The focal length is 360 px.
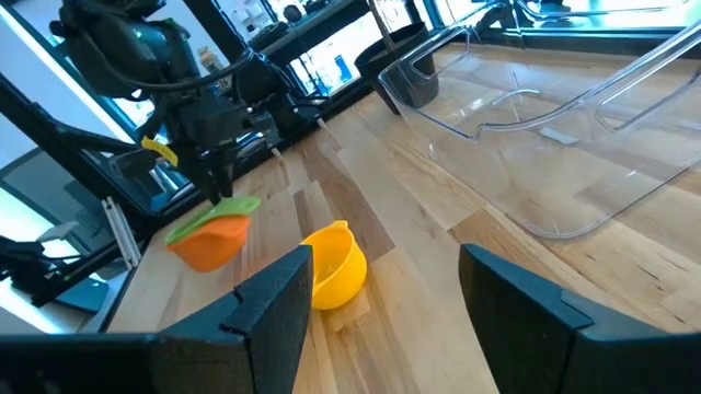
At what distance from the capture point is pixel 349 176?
0.485m

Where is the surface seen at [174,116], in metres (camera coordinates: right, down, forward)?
(-0.189, -0.085, 0.365)

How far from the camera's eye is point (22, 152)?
1.743m

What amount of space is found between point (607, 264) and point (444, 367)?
0.120 meters

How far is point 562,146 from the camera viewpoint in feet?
1.047

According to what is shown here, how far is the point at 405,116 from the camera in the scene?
14.11 inches

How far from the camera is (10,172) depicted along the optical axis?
1.690m

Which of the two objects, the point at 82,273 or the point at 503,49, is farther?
the point at 82,273

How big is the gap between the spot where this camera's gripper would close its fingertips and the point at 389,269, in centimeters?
20.7

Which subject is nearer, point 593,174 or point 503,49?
point 593,174

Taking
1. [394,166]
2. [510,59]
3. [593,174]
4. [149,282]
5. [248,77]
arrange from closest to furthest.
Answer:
[593,174] < [394,166] < [510,59] < [149,282] < [248,77]

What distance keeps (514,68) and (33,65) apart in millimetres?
3245

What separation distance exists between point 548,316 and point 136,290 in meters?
0.631

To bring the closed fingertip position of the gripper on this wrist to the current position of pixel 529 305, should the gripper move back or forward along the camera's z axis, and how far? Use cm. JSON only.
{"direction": "back", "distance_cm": 3.9}

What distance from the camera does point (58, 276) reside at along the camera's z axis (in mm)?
737

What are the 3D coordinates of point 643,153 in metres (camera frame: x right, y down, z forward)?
(0.219, -0.034, 0.269)

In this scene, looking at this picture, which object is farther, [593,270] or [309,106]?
[309,106]

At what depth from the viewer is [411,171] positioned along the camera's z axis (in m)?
0.416

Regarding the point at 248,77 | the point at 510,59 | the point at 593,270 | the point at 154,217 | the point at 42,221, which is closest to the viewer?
the point at 593,270

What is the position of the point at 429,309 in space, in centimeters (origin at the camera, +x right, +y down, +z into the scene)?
(5.3, 8.1, 25.9)

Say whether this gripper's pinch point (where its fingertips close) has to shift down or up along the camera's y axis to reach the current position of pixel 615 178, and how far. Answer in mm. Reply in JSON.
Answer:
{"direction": "up", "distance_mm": 33}

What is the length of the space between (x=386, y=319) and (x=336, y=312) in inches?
1.97

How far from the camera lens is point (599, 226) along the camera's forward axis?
242mm

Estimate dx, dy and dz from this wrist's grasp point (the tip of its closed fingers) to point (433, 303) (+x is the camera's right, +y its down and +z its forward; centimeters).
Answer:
(4.6, 5.9, 15.2)

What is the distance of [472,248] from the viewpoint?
4.03 inches

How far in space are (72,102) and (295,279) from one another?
129.85 inches

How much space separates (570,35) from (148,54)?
47.5 centimetres
